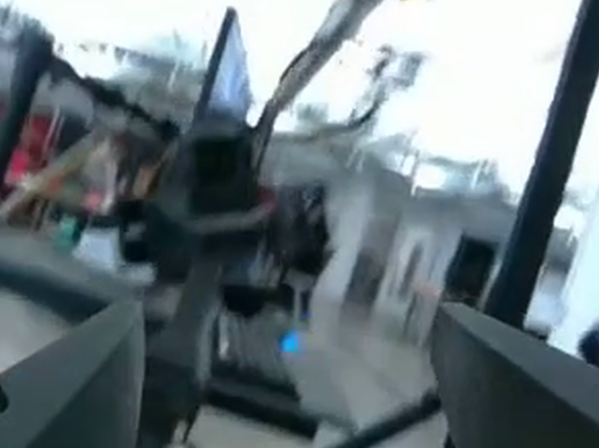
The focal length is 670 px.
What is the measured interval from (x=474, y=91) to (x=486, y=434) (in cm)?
473.1

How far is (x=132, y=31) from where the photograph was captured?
15.659ft

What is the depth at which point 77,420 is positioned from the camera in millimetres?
70

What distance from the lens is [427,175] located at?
4.636 metres

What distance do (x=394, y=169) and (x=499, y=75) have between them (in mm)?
921

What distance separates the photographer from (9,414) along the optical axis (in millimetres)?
65

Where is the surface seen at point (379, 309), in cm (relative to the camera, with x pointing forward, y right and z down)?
(461.4, 52.9, 57.7)

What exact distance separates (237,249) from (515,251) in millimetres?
380

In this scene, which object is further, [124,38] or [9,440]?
[124,38]

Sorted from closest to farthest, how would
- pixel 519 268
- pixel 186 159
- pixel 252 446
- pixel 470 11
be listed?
1. pixel 186 159
2. pixel 519 268
3. pixel 252 446
4. pixel 470 11

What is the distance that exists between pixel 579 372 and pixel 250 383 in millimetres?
1246

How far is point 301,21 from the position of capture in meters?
4.961

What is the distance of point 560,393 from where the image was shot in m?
0.077

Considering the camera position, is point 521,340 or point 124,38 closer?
point 521,340

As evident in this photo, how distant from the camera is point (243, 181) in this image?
570 millimetres

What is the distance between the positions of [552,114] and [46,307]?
37.30 inches

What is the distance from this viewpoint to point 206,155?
0.561 m

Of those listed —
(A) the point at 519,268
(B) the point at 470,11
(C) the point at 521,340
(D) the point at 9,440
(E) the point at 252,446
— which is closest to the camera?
(D) the point at 9,440

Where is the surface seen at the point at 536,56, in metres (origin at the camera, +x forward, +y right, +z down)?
(4.511, 1.531, -1.099)

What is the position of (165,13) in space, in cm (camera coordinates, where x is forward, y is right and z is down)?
(475.3, -98.0, -153.6)

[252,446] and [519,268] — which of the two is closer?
[519,268]

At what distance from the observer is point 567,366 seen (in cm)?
8.5

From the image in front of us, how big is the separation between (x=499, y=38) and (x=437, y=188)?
41.61 inches
